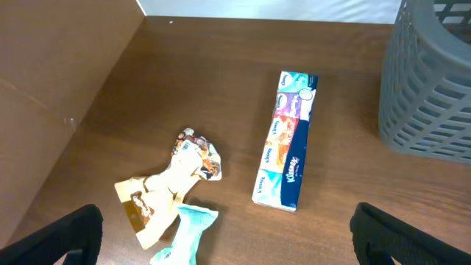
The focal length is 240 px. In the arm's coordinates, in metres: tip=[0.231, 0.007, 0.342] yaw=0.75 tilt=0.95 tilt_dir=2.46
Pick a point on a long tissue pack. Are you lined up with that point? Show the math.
Long tissue pack: pixel (277, 188)
Spot straight below the gripper: (275, 247)
Offset right in the image ≈ 0.010 m
Offset up in the image ≈ 0.086 m
Image right, in the arm's axes = (cos(yaw), sin(yaw)) = (cos(0.75), sin(0.75)) = (0.732, 0.682)
Image up, in the arm's axes = (-sin(yaw), cos(yaw)) = (-0.682, 0.732)
Move = offset right · image right + offset up · image up = 0.010 · (0.732, 0.682) + 0.086 · (-0.682, 0.732) = (-0.051, 0.070) m
Target = tip + move = (0.231, 0.007) + (-0.051, 0.070) = (0.180, 0.077) m
Length of the move = √((-0.051)² + 0.070²) = 0.087 m
Lined up (within 0.02 m)? 0.087 ≥ 0.02, so no
